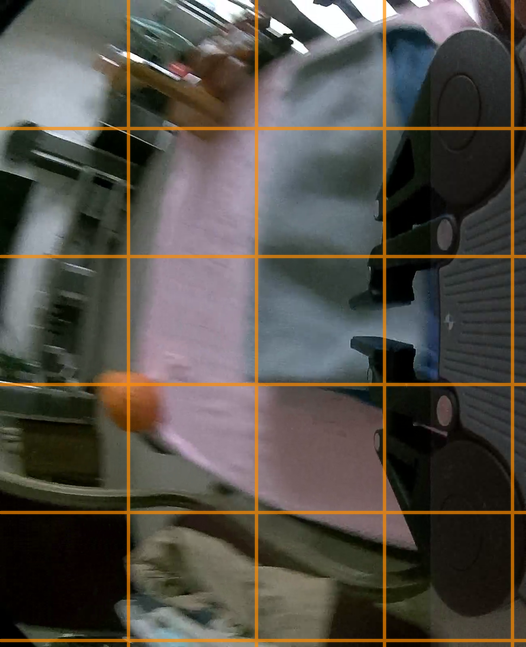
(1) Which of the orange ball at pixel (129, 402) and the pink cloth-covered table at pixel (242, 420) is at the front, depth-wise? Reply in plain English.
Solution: The nearer one is the pink cloth-covered table.
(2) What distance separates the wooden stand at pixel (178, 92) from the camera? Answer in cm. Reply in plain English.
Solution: Around 39.0 cm.
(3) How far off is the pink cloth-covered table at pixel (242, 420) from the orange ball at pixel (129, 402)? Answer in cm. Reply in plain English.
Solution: Just about 18.4 cm.
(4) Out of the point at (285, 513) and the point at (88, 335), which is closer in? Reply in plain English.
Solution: The nearer one is the point at (285, 513).
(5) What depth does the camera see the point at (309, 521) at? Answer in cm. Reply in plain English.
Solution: Roughly 23.9 cm.
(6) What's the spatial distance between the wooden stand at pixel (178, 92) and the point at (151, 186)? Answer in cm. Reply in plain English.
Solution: Best guess: 175.7 cm.
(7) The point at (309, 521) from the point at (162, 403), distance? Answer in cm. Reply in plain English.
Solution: About 28.8 cm.
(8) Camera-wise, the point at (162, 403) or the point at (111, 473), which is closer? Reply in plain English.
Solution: It's the point at (162, 403).
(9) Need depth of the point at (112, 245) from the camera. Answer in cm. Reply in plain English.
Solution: Depth: 203.4 cm.
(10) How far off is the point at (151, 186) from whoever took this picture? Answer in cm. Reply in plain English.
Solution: About 186.1 cm from the camera.
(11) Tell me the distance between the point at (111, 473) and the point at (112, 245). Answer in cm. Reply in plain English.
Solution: Looks like 168.3 cm.
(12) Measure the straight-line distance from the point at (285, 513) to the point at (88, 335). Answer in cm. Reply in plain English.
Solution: Roughly 220.0 cm in a straight line.
